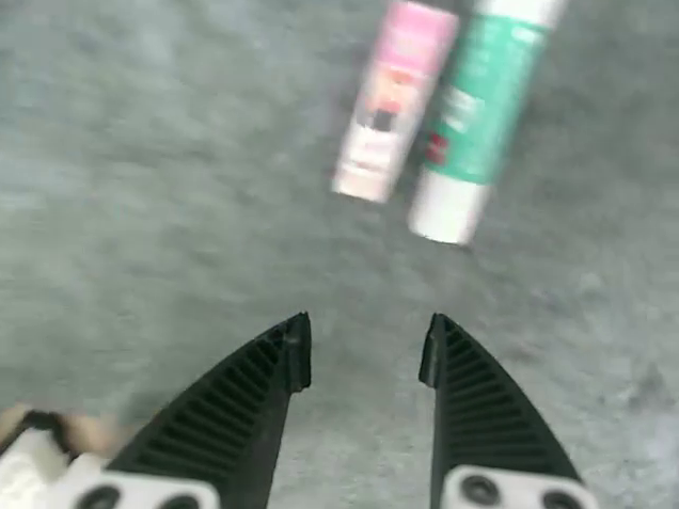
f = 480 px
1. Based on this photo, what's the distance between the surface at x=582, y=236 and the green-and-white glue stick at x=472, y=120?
71 mm
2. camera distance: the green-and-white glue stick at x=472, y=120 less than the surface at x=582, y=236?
yes
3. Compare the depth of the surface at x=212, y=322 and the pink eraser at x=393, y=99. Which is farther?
the surface at x=212, y=322
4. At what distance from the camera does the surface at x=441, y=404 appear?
97 mm
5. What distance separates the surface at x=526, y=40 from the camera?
140 mm
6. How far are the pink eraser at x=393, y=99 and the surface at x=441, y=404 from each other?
95 mm
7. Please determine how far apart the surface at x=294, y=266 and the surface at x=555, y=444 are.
122 mm
